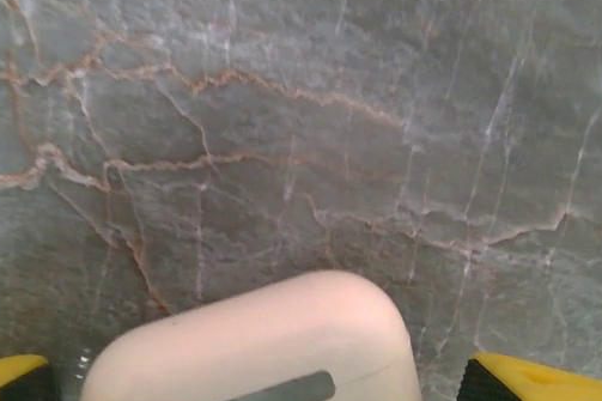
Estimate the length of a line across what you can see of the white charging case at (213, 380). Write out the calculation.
True size ≈ 5.8 cm
Opposite edges: (86, 380), (417, 380)
Size in pixels = 417 − 86 = 331 px
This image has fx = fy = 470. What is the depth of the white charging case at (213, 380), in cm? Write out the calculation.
Distance = focal length × true size ÷ size in pixels = 470 × 5.8 ÷ 331 = 8.2 cm
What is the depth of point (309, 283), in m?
0.09
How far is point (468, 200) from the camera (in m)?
0.10
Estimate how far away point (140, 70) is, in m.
0.09
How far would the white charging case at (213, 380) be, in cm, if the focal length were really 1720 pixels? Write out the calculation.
Distance = focal length × true size ÷ size in pixels = 1720 × 5.8 ÷ 331 = 30.1 cm
